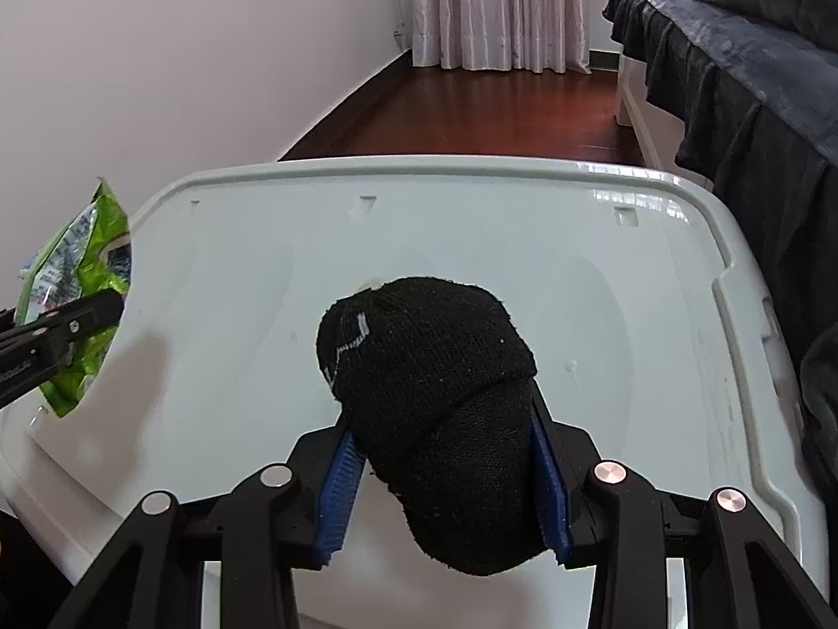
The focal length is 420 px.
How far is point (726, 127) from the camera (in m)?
0.323
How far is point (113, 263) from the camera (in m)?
0.170
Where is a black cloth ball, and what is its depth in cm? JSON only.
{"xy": [427, 367], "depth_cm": 8.9}
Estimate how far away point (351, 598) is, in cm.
14.7
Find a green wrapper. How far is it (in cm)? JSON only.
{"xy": [88, 256], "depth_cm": 15.1}
